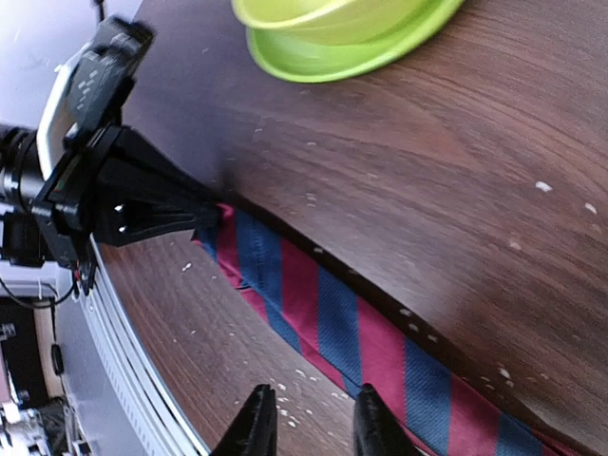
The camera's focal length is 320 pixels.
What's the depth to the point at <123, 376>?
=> ~31.8 cm
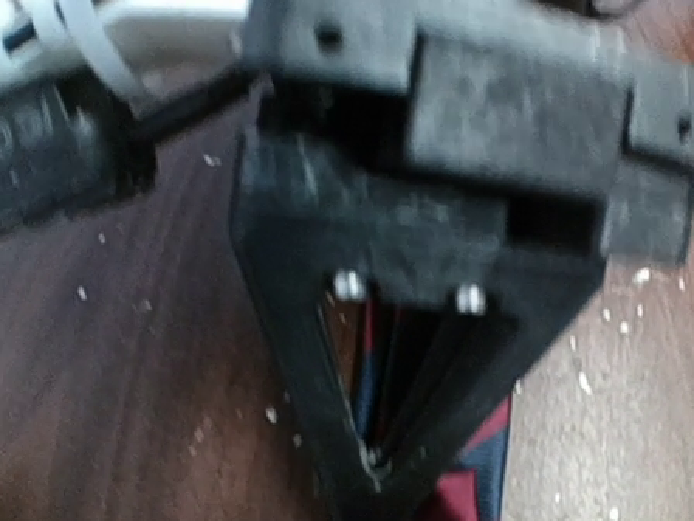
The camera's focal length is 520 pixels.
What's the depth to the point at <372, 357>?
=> ~13.8 cm
